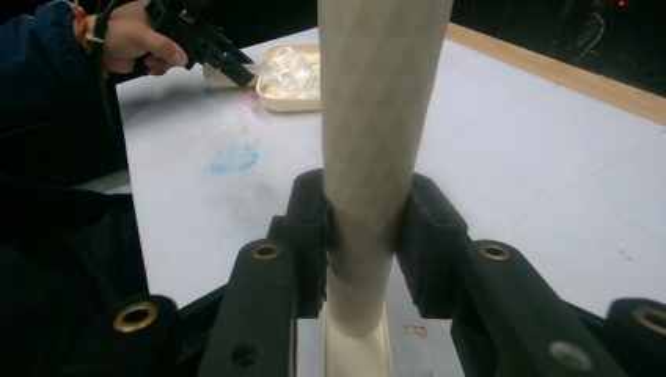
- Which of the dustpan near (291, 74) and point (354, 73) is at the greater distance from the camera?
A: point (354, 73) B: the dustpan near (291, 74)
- B
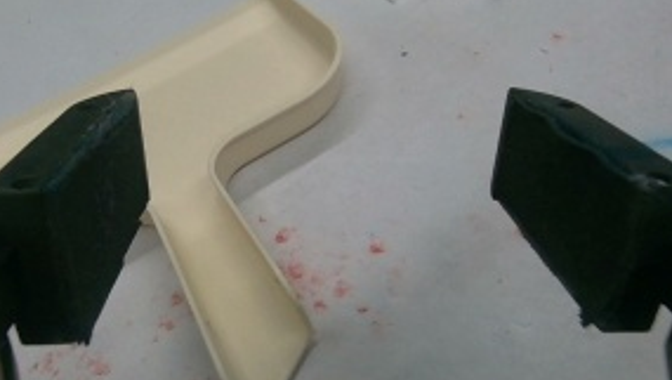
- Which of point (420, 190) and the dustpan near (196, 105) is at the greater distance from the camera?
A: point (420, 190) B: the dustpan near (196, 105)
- B
